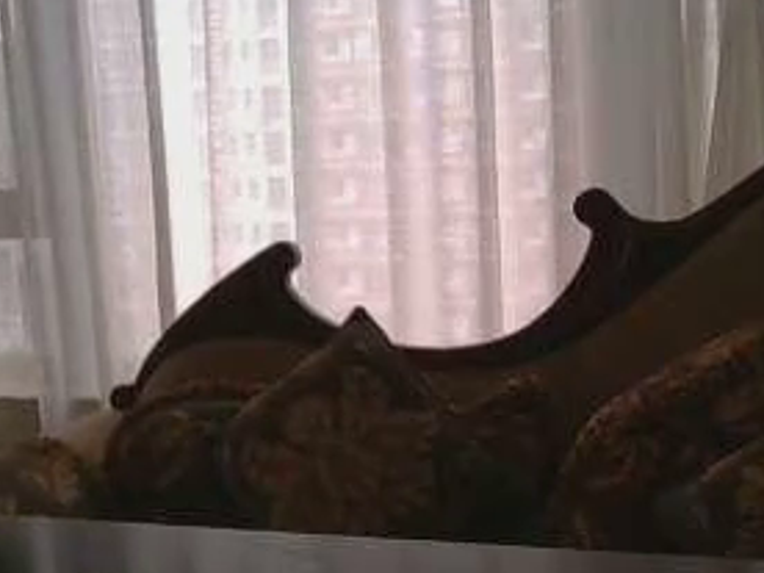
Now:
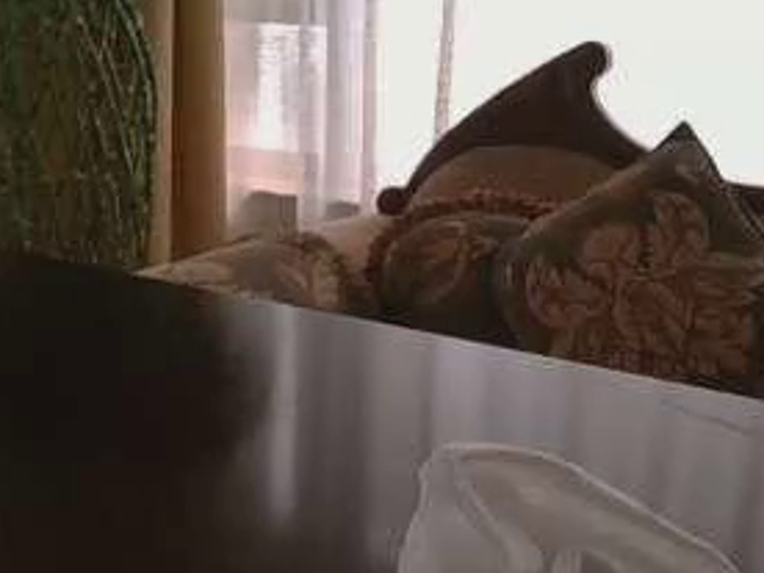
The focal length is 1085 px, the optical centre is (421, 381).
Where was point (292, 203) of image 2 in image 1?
[33, 405]
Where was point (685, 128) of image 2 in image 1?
[360, 311]
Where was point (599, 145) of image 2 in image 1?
[297, 331]
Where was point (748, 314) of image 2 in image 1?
[428, 459]
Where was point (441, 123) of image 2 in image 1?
[162, 322]
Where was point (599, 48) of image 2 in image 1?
[288, 247]
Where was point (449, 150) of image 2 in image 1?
[169, 348]
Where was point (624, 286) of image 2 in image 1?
[323, 450]
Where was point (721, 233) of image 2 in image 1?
[397, 395]
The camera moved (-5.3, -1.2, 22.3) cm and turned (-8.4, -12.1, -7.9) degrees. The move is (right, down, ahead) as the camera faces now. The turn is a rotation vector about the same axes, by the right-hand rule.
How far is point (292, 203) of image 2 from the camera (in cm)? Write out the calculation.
In image 1: (33, 405)
Lens distortion: small
With the camera's turn undone = (33, 405) rotated by (8.4, 12.1, 7.9) degrees = (285, 212)
Shift in y = 212 − 203 = 9 px, too small to triangulate
Depth by eye ≈ 266.0 cm
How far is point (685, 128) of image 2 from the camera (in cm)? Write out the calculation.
In image 1: (360, 311)
Lens distortion: small
With the camera's turn undone = (360, 311) rotated by (8.4, 12.1, 7.9) degrees = (613, 155)
Shift in x = 613 − 685 = -72 px
Pixels from centre = 613 − 421 = 192 px
Depth = (focal length × move right − pixels from centre × move ahead) ÷ shift = (1085 × (-5.3) − 192 × 22.3) ÷ (-72) = (-5750.5 − 4281.6) ÷ (-72) = -10032.1 ÷ (-72) = 139.3 cm
